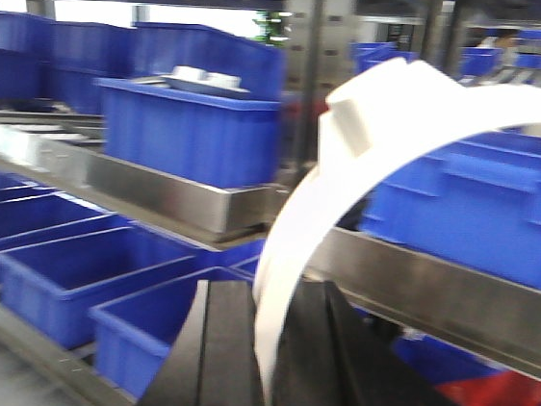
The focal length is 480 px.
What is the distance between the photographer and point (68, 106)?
1.91 metres

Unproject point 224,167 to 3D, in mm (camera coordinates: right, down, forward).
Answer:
(-79, -61, 822)

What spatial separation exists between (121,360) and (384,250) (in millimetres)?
720

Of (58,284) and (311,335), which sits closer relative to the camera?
(311,335)

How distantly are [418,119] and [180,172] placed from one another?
0.81m

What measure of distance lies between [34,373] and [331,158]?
1.90m

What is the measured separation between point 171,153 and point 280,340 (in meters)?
0.84

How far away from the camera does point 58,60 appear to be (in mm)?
1902

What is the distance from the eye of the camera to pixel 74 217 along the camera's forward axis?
2.13 meters

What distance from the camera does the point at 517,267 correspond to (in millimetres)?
599

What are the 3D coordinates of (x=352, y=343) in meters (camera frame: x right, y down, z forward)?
(0.015, 0.026, 0.089)

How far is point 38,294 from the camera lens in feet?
4.63

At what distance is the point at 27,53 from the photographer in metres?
1.86

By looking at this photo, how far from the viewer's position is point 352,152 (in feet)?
0.35

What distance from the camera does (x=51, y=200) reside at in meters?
2.14

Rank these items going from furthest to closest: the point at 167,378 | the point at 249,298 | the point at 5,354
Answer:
the point at 5,354
the point at 249,298
the point at 167,378

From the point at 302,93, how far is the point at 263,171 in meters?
0.16

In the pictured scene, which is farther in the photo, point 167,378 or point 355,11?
point 355,11

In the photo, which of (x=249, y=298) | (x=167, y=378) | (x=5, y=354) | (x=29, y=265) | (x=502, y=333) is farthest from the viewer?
(x=5, y=354)

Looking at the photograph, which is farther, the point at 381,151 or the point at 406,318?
the point at 406,318

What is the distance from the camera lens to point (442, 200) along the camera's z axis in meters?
0.65

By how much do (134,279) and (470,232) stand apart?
1.16 meters

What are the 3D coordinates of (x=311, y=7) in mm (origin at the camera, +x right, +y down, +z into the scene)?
(65, -311, 753)
